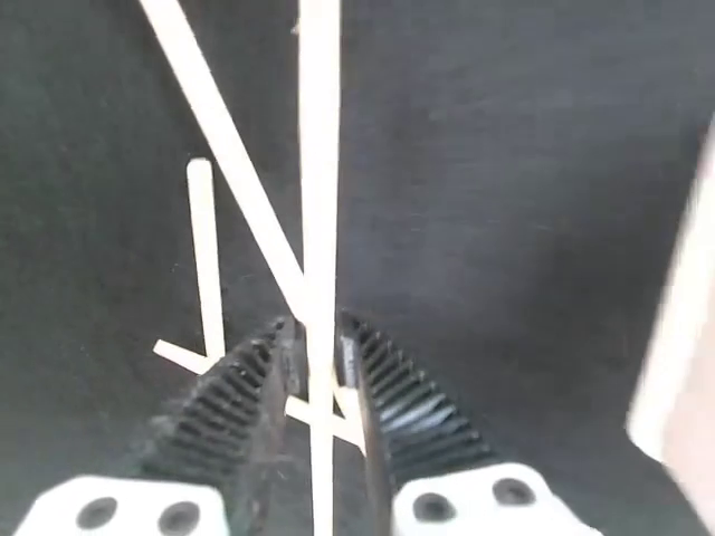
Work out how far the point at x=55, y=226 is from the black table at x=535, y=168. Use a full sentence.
From the point at x=55, y=226 to the black table at x=535, y=168 it is 12.9cm.
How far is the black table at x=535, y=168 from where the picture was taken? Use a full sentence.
From where the picture was taken, the black table at x=535, y=168 is about 13.1cm away.
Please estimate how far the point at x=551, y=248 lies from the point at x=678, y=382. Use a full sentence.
The distance from the point at x=551, y=248 to the point at x=678, y=382 is 6.9cm.
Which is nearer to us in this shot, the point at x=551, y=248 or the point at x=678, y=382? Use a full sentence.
Between the point at x=678, y=382 and the point at x=551, y=248, the nearer to the camera turns out to be the point at x=551, y=248.
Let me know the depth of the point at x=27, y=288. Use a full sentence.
The z-distance from the camera to the point at x=27, y=288 is 14.7cm.
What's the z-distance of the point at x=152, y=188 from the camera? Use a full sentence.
The estimated depth of the point at x=152, y=188 from the camera is 13.3cm.
